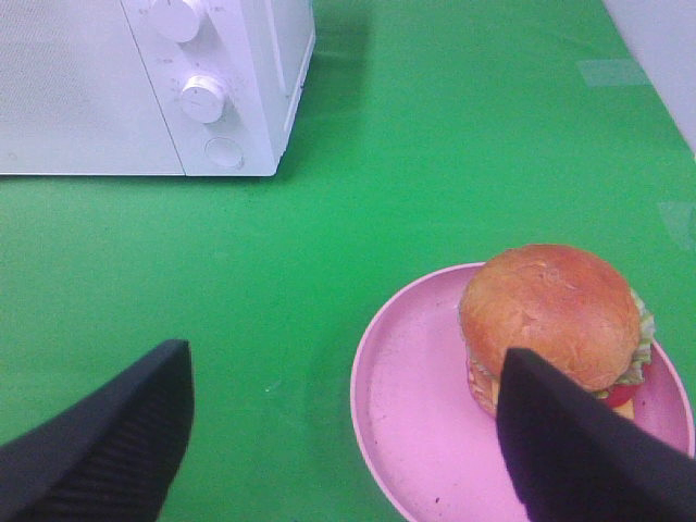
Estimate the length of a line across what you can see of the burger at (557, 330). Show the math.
Actual size ~ 11.1 cm
Edge pixels: (462, 329), (653, 332)
Size in pixels = sqrt((653 - 462)**2 + (332 - 329)**2) = 191 px
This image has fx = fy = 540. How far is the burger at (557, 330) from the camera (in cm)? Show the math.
Depth = focal length * actual size / size in pixels = 540 * 11.1 / 191 = 31.4 cm
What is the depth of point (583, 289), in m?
0.303
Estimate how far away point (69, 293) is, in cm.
47.1
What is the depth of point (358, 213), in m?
0.508
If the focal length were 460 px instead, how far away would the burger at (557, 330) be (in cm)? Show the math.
Depth = focal length * actual size / size in pixels = 460 * 11.1 / 191 = 26.7 cm
